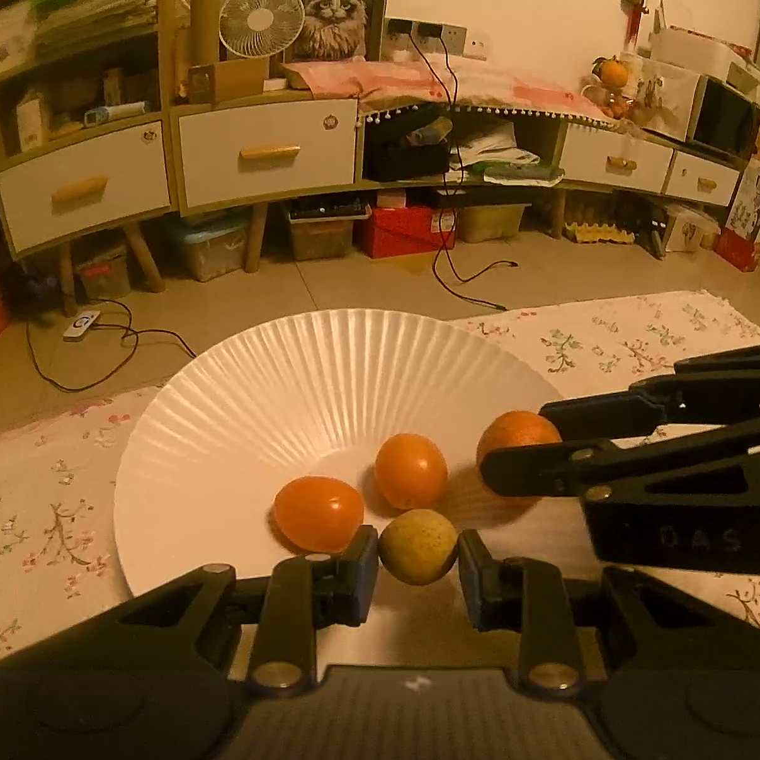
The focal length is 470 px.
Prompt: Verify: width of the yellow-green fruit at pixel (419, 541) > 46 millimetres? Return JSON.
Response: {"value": false}

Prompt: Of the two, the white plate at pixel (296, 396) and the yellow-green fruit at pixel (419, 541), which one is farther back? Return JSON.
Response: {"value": "white plate"}

